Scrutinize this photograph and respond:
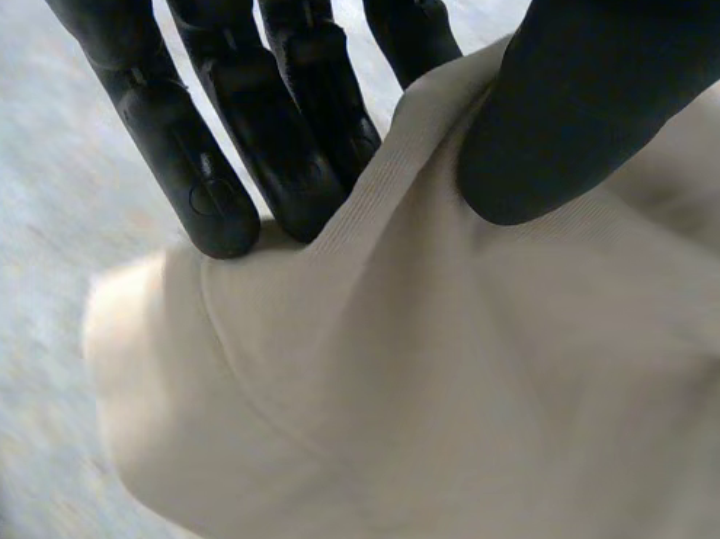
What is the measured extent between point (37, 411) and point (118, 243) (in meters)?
0.198

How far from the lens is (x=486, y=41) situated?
70.9 cm

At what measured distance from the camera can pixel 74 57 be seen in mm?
755

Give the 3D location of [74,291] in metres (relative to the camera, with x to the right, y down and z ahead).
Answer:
(-0.322, 0.024, 0.654)

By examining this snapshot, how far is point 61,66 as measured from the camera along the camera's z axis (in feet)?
2.473

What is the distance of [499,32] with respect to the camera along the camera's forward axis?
709 mm

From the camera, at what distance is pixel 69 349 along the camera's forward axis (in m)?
0.632

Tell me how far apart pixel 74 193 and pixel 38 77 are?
0.626ft

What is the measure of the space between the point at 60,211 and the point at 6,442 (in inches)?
10.34

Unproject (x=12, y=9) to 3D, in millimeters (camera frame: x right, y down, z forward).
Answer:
(-486, -365, 793)

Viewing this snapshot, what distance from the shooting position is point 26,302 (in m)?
0.657

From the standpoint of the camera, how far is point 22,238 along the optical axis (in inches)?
26.89

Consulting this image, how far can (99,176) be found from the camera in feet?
2.283

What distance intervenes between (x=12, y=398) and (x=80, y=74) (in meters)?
0.413

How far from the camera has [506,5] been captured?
71.8 centimetres

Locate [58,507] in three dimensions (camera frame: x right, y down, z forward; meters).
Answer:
(-0.299, 0.237, 0.582)

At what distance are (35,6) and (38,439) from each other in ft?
1.926

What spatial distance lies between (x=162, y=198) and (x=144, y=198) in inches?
0.86
